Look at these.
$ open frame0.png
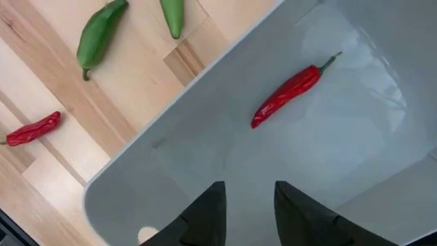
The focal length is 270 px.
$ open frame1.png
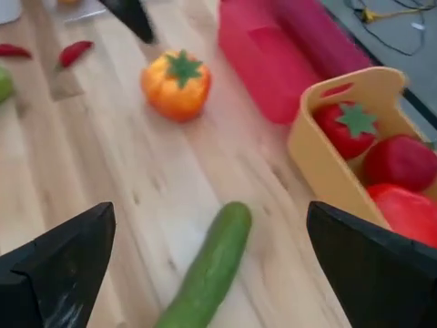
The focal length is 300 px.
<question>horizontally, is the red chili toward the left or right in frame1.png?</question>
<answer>left</answer>
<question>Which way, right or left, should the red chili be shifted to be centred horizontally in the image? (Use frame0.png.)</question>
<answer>left</answer>
